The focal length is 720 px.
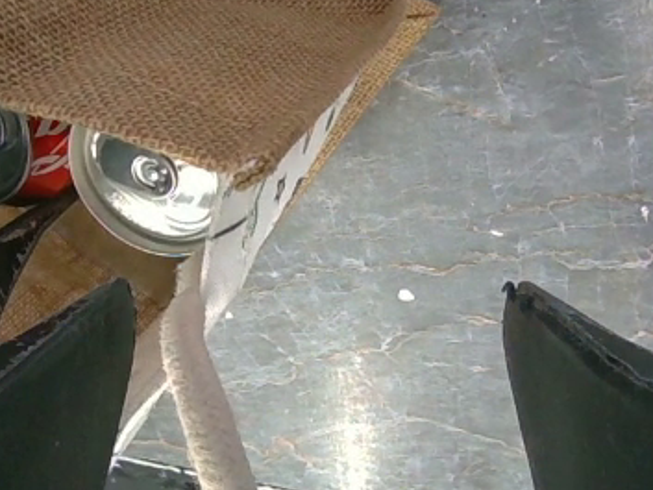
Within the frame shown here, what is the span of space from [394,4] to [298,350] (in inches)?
7.40

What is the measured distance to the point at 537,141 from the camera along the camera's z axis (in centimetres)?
28.7

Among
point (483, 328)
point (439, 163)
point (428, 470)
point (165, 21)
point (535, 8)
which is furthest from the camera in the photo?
point (428, 470)

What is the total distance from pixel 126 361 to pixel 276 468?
0.307 metres

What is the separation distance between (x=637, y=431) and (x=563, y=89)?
8.27 inches

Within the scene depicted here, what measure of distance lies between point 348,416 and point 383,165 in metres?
0.150

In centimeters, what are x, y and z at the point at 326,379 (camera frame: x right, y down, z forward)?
(0.0, 7.1, 38.3)

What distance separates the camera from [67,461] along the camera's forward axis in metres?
0.110

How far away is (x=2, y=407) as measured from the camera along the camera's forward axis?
0.088m

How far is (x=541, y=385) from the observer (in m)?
0.125

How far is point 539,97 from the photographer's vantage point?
278 mm

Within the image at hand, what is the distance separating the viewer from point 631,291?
12.05 inches

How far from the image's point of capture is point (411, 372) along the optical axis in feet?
1.192

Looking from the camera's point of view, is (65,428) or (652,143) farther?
(652,143)

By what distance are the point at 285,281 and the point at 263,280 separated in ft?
0.038

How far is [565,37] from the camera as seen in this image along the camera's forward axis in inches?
10.40

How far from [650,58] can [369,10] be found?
103mm

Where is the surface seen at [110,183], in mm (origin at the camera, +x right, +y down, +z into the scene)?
(-66, -19, 221)

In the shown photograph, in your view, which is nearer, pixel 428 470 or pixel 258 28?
pixel 258 28

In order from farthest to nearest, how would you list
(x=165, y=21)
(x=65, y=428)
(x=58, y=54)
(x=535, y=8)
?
(x=535, y=8) > (x=165, y=21) > (x=58, y=54) > (x=65, y=428)

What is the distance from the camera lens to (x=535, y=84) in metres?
0.276

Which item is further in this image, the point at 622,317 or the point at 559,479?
the point at 622,317

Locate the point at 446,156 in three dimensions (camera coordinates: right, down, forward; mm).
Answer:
(50, -37, 301)
